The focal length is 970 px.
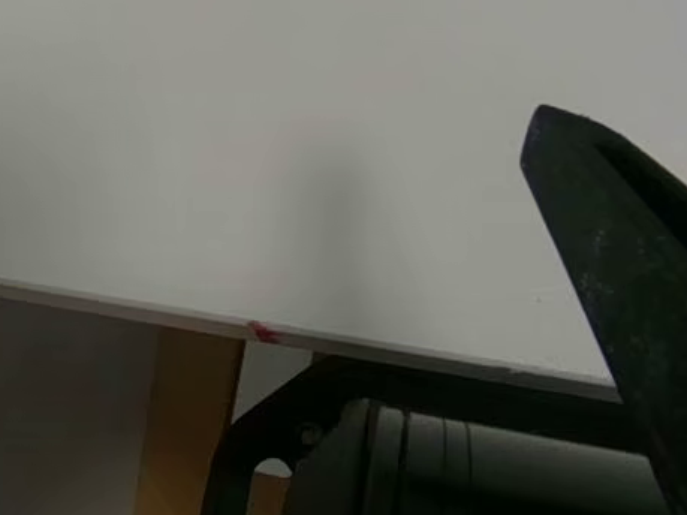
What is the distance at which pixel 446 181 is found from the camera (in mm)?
198

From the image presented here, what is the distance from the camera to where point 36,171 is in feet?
0.662

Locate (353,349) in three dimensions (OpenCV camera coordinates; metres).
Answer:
(0.001, 0.017, 0.190)

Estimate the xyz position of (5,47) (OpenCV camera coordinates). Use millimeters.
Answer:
(-77, -48, 211)

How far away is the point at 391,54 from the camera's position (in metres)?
0.206

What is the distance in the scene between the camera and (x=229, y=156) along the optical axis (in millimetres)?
201

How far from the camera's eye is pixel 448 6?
0.208 metres

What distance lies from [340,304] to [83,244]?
5.4 cm

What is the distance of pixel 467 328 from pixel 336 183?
0.037m

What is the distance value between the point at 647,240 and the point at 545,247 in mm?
86

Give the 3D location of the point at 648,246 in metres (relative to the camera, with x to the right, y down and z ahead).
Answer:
(0.029, -0.002, 0.107)

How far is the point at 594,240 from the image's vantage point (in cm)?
11.8

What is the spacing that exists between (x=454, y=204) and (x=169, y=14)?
0.244 feet

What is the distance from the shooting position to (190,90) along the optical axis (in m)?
0.205

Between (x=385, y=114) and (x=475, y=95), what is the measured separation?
0.058 feet

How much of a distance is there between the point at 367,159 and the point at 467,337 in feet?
0.129

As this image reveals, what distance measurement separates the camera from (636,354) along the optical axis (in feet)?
0.365

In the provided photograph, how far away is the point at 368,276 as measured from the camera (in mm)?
193
